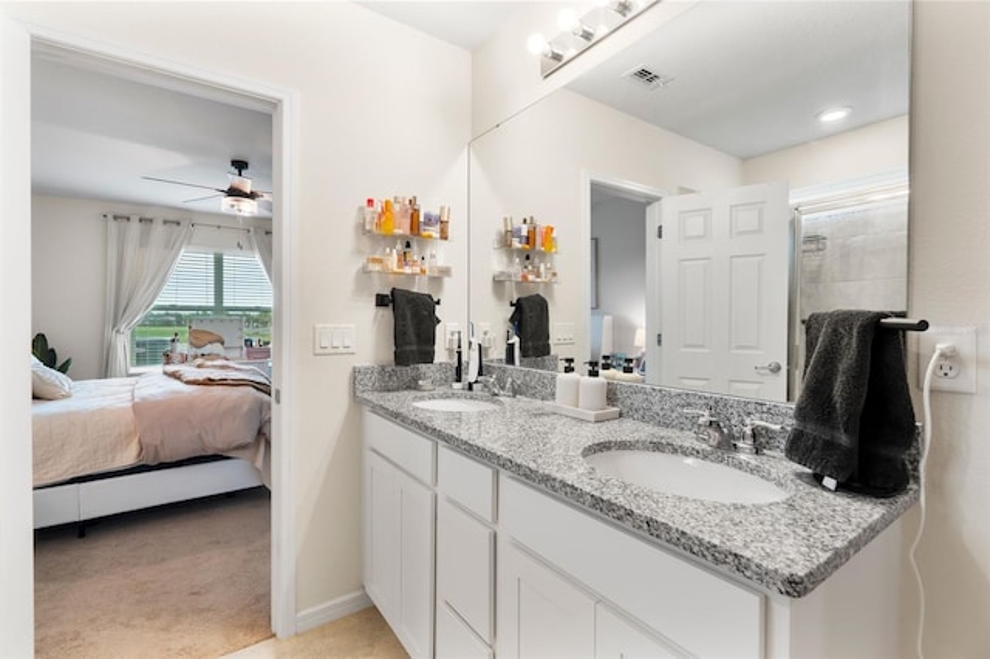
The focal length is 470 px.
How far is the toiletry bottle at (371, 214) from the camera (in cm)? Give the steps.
Opposite edges: (371, 198), (369, 232)
Actual size ≈ 13.5 cm
Size in pixels = sqrt((371 - 369)^2 + (232 - 198)^2) = 34 px
Depth = focal length * actual size / size in pixels = 470 * 13.5 / 34 = 186.6 cm
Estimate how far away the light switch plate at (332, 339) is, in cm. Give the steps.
Opposite edges: (314, 339), (355, 339)
Actual size ≈ 16.4 cm
Size in pixels = 355 - 314 = 41 px
Depth = focal length * actual size / size in pixels = 470 * 16.4 / 41 = 188.0 cm
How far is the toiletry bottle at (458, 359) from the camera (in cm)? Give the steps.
Opposite edges: (460, 330), (457, 388)
Actual size ≈ 25.7 cm
Size in pixels = sqrt((460 - 457)^2 + (388 - 330)^2) = 58 px
Depth = focal length * actual size / size in pixels = 470 * 25.7 / 58 = 208.3 cm
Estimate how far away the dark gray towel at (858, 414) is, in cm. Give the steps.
Opposite edges: (852, 309), (852, 491)
Actual size ≈ 33.2 cm
Size in pixels = 491 - 309 = 182 px
Depth = focal length * actual size / size in pixels = 470 * 33.2 / 182 = 85.7 cm
